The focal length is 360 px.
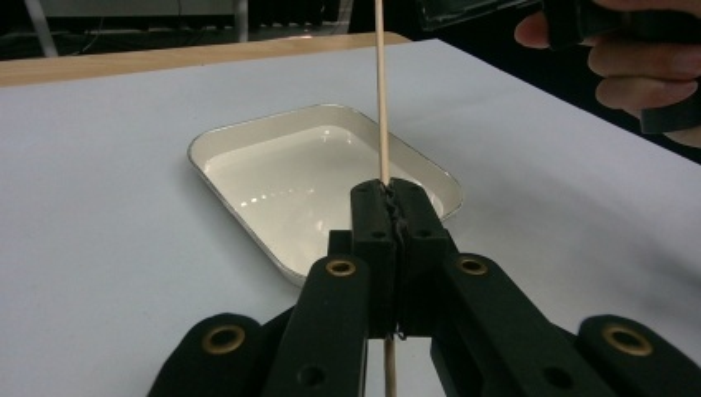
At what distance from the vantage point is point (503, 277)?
0.230ft

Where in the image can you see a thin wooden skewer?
[381,91]

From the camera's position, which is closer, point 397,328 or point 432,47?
point 397,328

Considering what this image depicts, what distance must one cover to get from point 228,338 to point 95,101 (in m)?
0.31

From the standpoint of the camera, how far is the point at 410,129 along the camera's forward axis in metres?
0.35

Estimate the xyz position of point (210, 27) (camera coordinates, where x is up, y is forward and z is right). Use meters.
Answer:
(0.915, 1.901, -0.745)

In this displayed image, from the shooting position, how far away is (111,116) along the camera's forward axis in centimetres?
27.5

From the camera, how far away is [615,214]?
305 millimetres

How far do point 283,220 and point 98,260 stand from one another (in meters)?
0.10

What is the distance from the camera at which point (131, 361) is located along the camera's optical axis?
0.495ft

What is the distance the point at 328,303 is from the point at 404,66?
0.46 metres

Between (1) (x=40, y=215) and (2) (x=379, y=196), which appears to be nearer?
(2) (x=379, y=196)

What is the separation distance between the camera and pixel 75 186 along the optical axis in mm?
217

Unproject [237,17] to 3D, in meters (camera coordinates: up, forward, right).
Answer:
(0.820, 1.611, -0.512)

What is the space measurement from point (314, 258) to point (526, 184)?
0.690ft

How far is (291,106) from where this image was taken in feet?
1.11

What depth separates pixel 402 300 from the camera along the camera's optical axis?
8.3 centimetres

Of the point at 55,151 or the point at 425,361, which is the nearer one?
the point at 425,361
